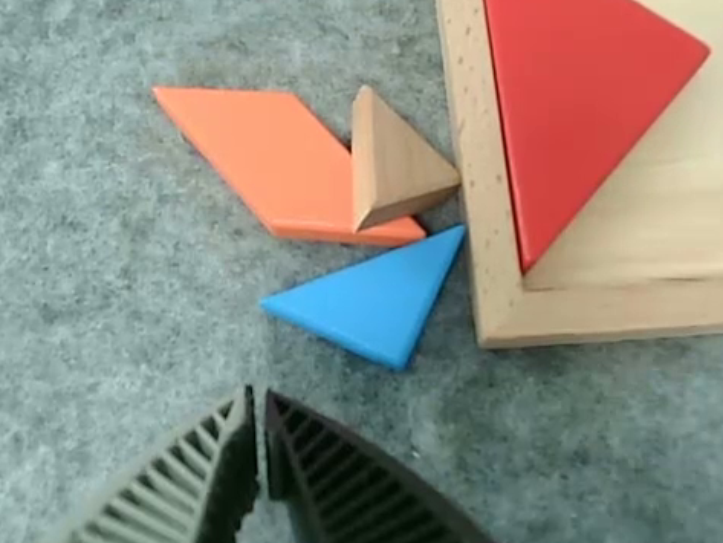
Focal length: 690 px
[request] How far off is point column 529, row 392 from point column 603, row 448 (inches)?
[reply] I'd say 0.7 inches.
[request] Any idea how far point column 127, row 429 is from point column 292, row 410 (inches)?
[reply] Straight line: 2.1 inches.
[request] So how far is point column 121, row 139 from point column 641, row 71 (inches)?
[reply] Best guess: 4.8 inches.
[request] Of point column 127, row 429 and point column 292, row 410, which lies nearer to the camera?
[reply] Point column 292, row 410.
